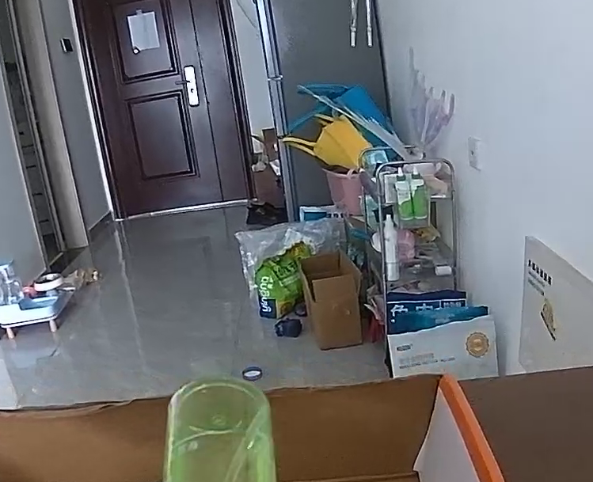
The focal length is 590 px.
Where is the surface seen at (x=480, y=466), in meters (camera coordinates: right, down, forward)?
(0.082, 0.093, 0.233)

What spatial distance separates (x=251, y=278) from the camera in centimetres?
252.9

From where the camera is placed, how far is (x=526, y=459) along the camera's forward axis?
33.2 cm

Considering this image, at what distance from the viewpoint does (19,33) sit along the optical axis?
341.3 centimetres

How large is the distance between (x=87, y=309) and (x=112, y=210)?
75.39 inches

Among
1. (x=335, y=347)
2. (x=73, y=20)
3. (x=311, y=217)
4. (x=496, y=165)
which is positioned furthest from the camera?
(x=73, y=20)

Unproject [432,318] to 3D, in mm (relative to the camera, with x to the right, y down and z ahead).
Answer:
(386, 208, 1632)

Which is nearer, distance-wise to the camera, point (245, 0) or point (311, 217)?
point (311, 217)

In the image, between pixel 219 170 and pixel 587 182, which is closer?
pixel 587 182

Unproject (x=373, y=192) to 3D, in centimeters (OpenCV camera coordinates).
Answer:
(24.8, -16.0, 190.1)

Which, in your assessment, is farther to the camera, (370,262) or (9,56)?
(9,56)

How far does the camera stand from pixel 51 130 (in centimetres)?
364.2

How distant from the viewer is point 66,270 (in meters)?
3.39

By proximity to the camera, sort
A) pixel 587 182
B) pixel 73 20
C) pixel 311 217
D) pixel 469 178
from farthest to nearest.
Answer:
pixel 73 20 > pixel 311 217 > pixel 469 178 > pixel 587 182

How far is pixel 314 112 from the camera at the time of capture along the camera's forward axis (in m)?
2.55

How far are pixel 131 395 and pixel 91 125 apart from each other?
2.93 m

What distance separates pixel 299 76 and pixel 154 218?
2.08m

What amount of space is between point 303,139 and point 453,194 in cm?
98.3

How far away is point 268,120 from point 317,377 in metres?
2.85

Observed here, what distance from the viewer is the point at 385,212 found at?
1859 millimetres

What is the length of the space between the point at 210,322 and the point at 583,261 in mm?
1770

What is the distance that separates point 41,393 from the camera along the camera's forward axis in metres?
2.03

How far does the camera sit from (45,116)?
362.1 cm
